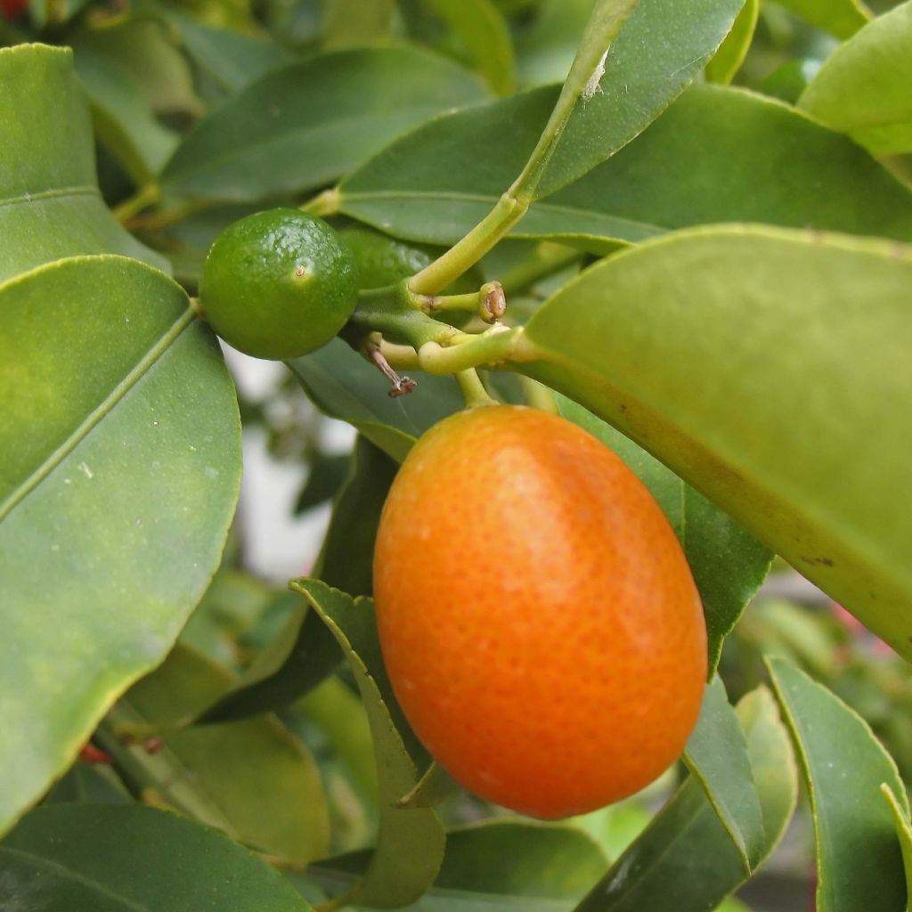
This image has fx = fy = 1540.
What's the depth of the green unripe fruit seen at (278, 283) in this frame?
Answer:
12.4 centimetres
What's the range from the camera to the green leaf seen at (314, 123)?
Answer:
18.3 centimetres
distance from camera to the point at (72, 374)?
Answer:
11.6 centimetres
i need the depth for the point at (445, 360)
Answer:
11.9 centimetres
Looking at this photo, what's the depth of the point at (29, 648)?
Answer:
10.5 centimetres
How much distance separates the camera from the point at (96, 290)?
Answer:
11.9 centimetres
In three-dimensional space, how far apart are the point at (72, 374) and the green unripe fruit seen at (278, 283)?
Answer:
1.8 centimetres
